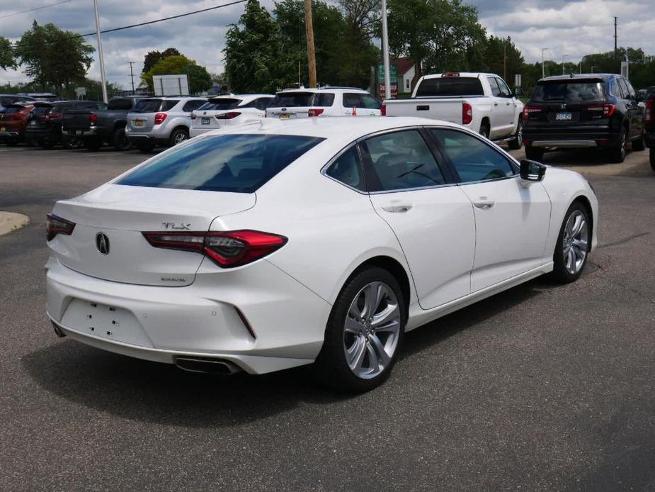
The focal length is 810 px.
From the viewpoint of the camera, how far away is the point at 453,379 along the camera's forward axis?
479cm

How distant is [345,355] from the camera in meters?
4.41

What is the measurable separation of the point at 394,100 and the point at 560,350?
1254 cm

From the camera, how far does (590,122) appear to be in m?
15.6

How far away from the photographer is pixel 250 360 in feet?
13.2

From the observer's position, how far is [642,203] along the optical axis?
11.4 meters

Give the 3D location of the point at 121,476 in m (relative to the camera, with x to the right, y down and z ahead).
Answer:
(-0.92, 1.03, 3.64)

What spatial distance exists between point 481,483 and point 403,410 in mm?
866

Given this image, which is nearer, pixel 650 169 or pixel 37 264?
pixel 37 264

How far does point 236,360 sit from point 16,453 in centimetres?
113

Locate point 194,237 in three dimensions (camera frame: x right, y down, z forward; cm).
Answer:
(-65, -4, 399)

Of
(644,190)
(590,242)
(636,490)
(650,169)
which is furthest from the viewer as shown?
(650,169)

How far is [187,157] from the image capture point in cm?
507

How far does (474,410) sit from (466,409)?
0.04 metres

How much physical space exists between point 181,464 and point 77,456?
0.52 metres

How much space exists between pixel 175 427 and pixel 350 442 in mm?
918

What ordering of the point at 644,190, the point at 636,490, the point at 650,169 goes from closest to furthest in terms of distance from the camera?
the point at 636,490
the point at 644,190
the point at 650,169

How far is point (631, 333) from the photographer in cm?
556

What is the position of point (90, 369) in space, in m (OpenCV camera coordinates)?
(-1.48, 0.77, 5.07)

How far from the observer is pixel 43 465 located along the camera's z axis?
12.3 feet

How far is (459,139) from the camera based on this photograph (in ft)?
19.0

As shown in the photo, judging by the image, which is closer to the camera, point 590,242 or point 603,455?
point 603,455

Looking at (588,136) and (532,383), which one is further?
(588,136)
